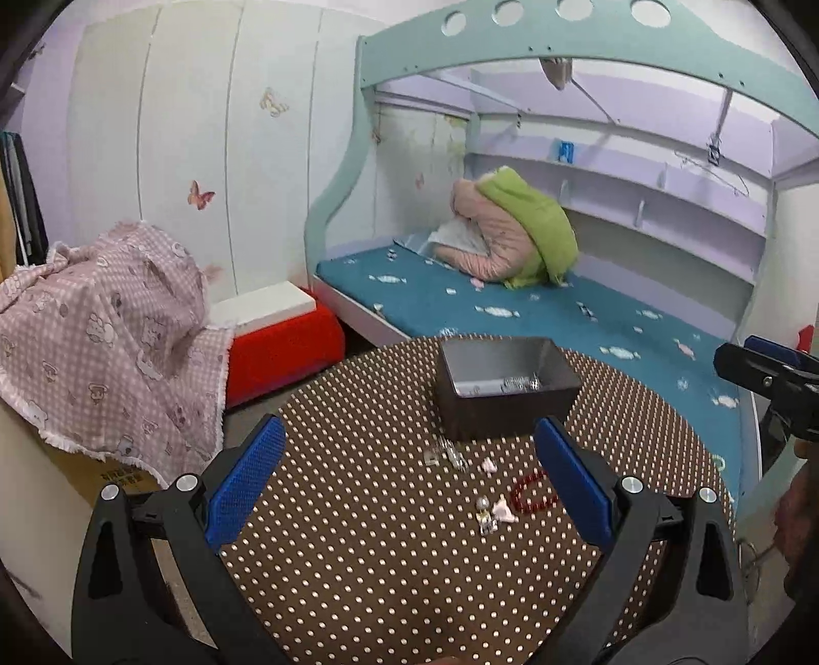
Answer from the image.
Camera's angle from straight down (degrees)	59
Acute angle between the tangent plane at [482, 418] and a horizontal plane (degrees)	90
